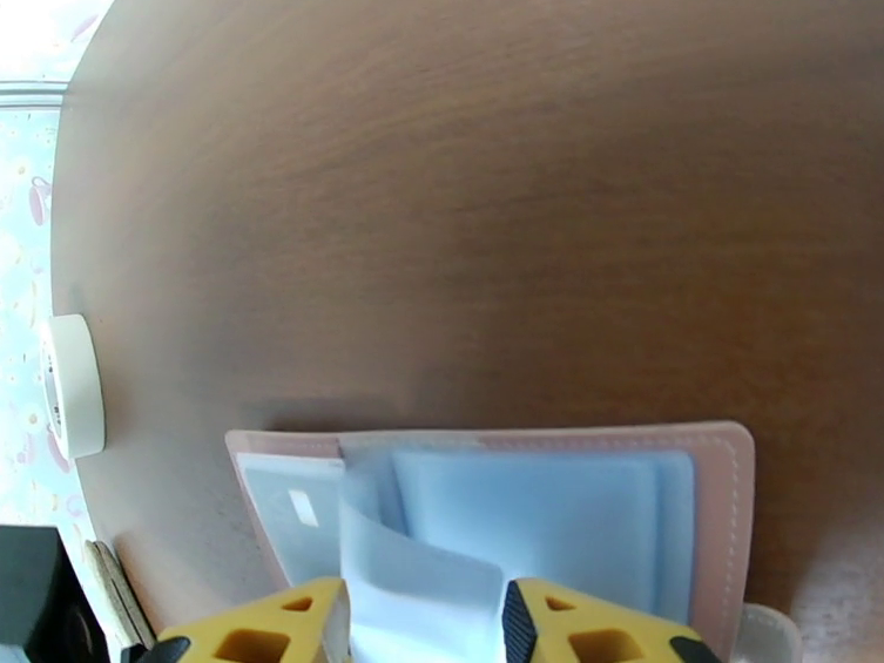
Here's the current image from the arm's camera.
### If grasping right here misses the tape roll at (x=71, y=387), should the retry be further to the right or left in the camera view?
left

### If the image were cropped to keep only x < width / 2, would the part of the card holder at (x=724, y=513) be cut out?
yes

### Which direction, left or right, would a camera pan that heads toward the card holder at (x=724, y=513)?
right

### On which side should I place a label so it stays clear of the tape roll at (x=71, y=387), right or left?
right

